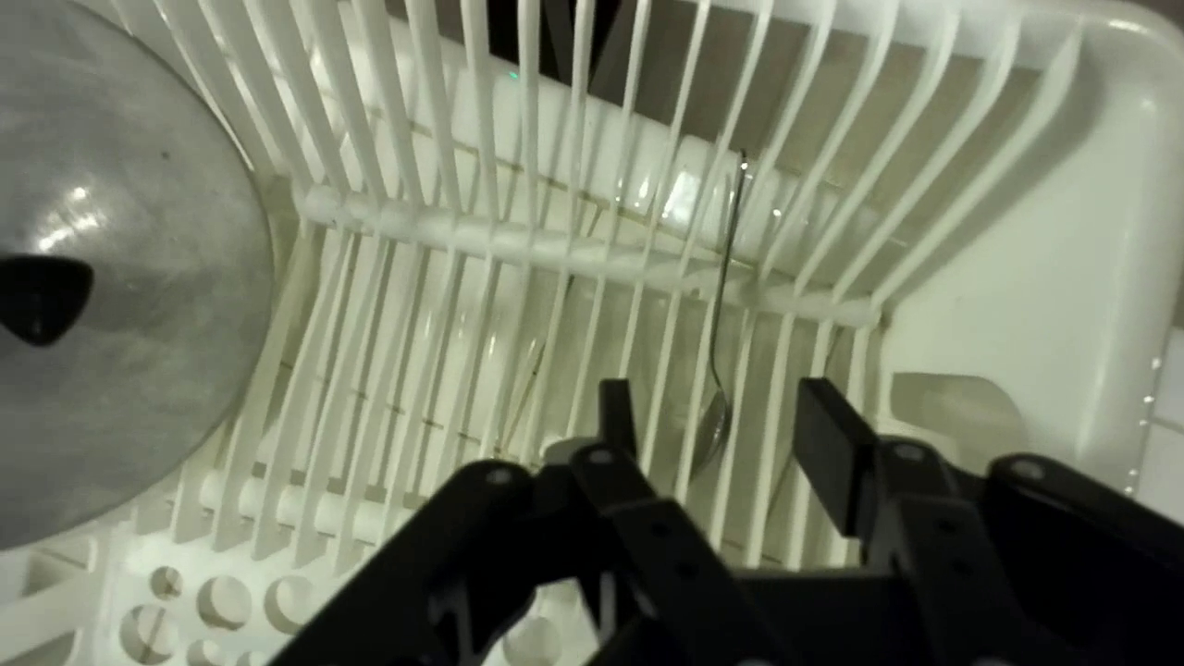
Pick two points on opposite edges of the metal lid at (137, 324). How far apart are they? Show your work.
Real span ≈ 14.1 cm
Edge pixels: (137, 42), (137, 494)
Span in the image = 494 − 42 = 452 px
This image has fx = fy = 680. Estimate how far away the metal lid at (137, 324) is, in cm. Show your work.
Distance from the camera = focal length × real span / span in the image = 680 × 14.1 / 452 = 21.2 cm
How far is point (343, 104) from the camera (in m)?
0.222
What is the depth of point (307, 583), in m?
0.278
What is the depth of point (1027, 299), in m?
0.199
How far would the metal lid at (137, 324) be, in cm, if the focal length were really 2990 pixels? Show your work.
Distance from the camera = focal length × real span / span in the image = 2990 × 14.1 / 452 = 93.3 cm
